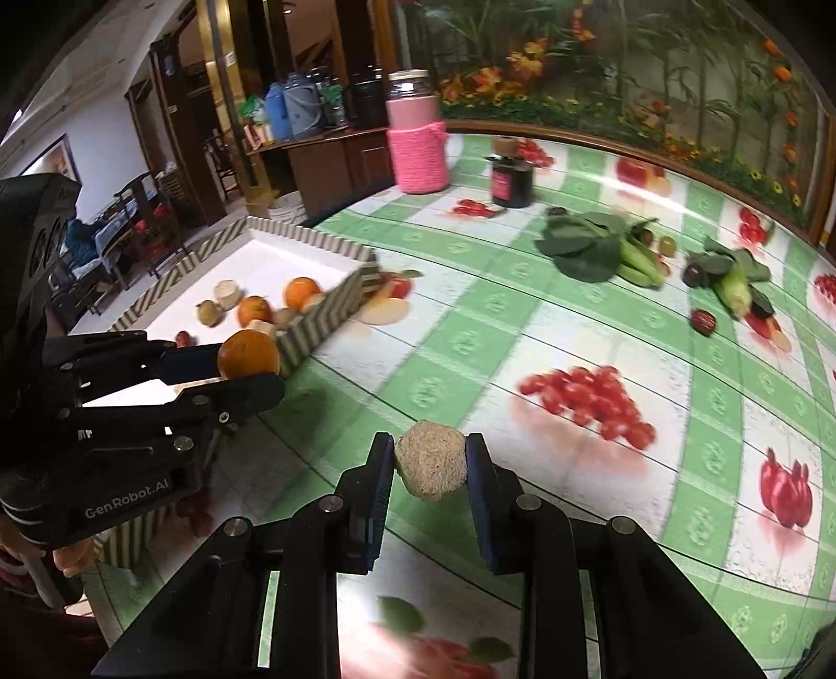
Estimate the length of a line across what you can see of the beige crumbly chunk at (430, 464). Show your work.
Physical size ≈ 2.9 cm
Opposite edges: (428, 421), (432, 500)
Size in the image = sqrt((432 - 428)^2 + (500 - 421)^2) = 79 px
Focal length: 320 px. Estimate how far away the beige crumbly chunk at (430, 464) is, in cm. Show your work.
Distance = focal length * physical size / size in the image = 320 * 2.9 / 79 = 11.7 cm
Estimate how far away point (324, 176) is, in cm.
131.4
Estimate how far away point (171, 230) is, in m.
2.238
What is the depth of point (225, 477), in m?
0.166
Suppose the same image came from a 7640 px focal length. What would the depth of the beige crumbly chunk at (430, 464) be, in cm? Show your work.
Distance = focal length * physical size / size in the image = 7640 * 2.9 / 79 = 280.5 cm
